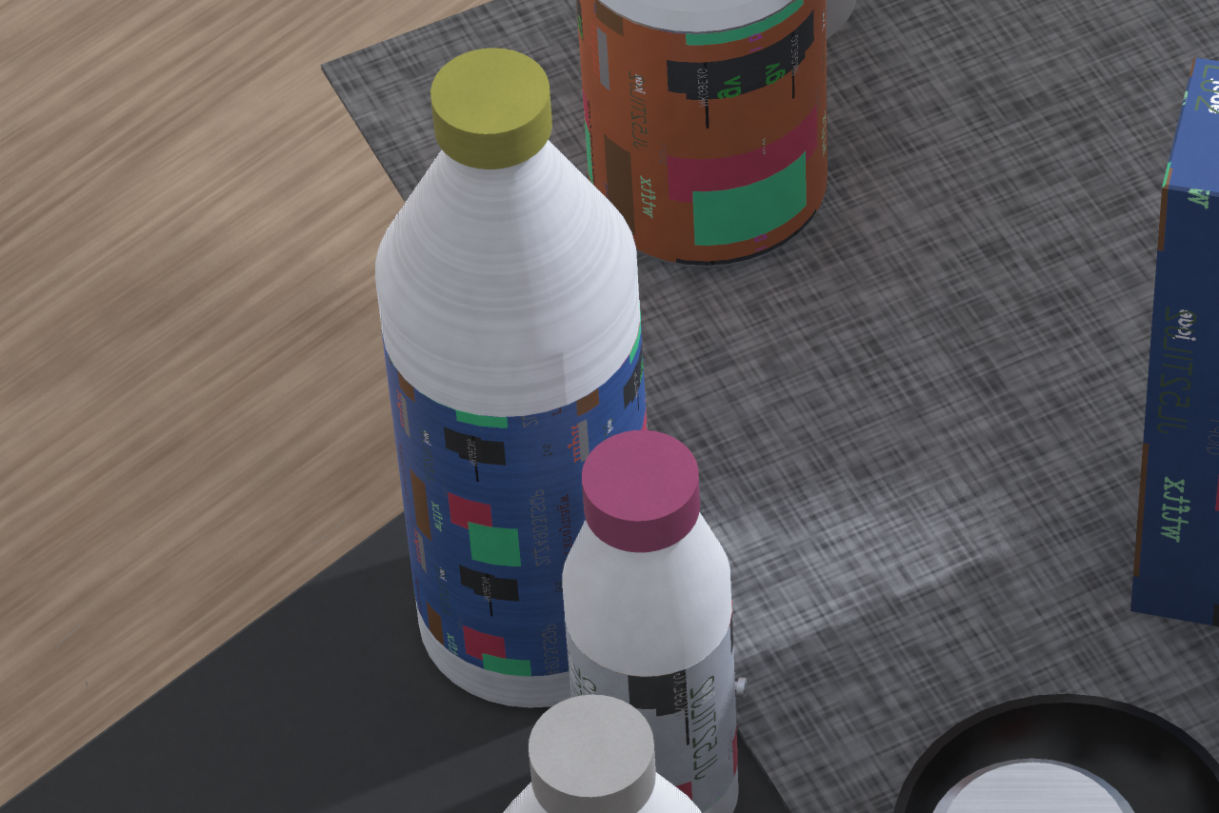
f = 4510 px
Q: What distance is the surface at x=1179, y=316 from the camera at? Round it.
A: About 4 feet.
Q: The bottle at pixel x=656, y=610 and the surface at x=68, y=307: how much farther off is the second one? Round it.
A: About 3 feet.
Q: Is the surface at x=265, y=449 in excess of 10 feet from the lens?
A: No.
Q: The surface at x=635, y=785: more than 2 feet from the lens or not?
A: Yes.
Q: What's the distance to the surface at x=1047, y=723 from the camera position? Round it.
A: About 4 feet.
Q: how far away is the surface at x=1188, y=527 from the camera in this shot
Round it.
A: About 4 feet.
